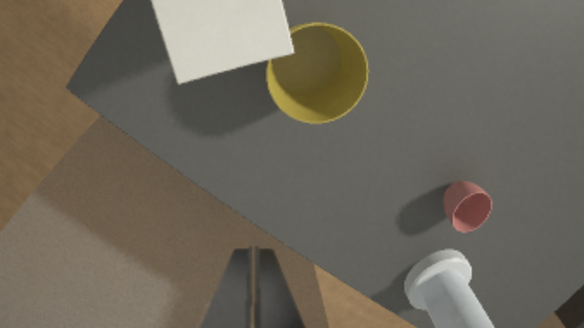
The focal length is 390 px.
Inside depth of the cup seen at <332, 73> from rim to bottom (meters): 0.052 m
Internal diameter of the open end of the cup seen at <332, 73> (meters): 0.072 m
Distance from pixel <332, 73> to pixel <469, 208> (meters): 0.226 m
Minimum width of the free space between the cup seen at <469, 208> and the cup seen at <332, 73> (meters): 0.169 m
